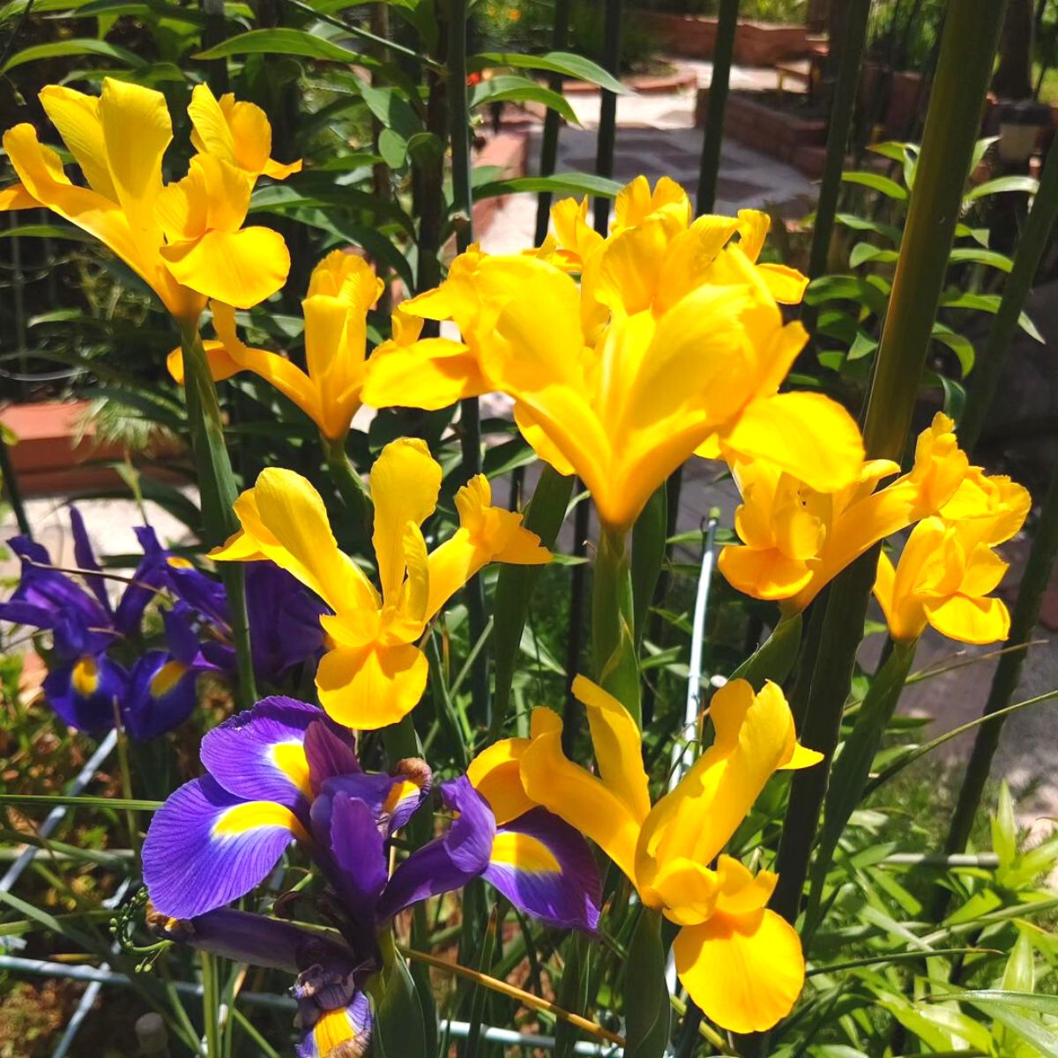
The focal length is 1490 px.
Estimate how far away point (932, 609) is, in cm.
41.2
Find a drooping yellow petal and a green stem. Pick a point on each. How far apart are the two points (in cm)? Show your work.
Drooping yellow petal: pixel (577, 795), depth ≈ 35.2 cm
Green stem: pixel (218, 496), depth ≈ 43.0 cm
Offset across the image ≈ 12.4 cm
Depth offset = 43.0 - 35.2 = 7.8 cm
Total distance = sqrt(offset across the image^2 + depth offset^2) = sqrt(12.4^2 + 7.8^2) = 14.6 cm
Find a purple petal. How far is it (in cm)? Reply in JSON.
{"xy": [255, 940], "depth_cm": 38.1}
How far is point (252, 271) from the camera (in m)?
0.39
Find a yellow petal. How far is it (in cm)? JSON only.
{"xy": [137, 153], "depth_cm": 39.0}
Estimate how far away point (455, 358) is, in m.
0.37
